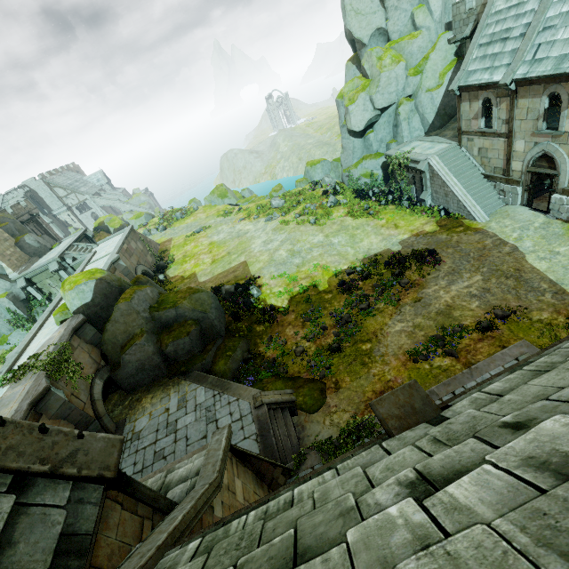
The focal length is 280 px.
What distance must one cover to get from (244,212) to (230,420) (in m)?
27.6

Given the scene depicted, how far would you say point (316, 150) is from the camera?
62938 mm

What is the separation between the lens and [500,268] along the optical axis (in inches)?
617

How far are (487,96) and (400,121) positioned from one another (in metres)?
8.56

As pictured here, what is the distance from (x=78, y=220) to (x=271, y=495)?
261ft

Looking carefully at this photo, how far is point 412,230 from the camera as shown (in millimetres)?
21484

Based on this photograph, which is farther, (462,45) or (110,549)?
(462,45)

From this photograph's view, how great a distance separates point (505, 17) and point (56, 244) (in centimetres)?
4360

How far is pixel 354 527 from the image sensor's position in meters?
2.57

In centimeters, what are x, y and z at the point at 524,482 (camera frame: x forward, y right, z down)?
(208, 175, 144)

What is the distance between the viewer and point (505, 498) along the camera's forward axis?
2025 millimetres

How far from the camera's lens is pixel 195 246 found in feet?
109

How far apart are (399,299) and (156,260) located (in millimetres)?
28141

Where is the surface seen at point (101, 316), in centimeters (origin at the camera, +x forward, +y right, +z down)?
(1778, -1142, 197)

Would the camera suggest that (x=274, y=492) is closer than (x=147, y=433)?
Yes

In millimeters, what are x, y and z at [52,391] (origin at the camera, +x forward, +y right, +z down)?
(12773, -10398, 4810)

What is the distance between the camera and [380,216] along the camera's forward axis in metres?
23.8

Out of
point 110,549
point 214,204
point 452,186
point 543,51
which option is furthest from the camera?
point 214,204

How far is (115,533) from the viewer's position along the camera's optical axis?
4.88 m

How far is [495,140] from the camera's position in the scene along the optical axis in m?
18.4

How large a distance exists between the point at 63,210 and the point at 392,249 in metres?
72.5

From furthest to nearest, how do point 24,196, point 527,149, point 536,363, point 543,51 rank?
1. point 24,196
2. point 527,149
3. point 543,51
4. point 536,363

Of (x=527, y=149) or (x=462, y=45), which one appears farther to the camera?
(x=462, y=45)
